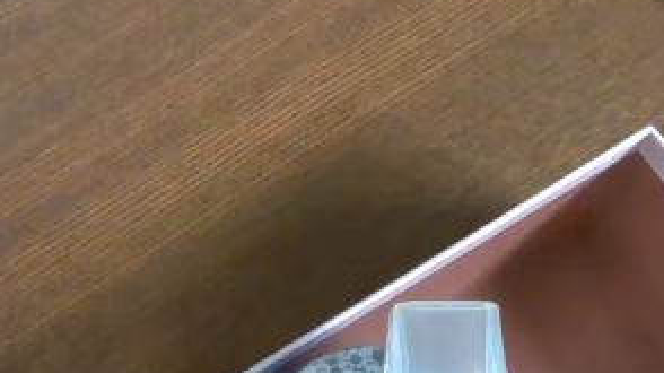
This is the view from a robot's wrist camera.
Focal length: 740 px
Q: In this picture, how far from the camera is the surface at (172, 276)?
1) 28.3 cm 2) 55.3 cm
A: 1
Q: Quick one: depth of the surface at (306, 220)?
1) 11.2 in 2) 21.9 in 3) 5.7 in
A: 1
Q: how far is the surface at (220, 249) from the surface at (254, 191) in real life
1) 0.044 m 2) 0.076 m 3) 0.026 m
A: 3
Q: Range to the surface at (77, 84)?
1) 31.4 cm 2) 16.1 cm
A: 1
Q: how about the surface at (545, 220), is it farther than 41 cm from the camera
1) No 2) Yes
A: 1
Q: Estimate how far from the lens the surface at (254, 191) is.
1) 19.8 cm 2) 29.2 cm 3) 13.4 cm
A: 2
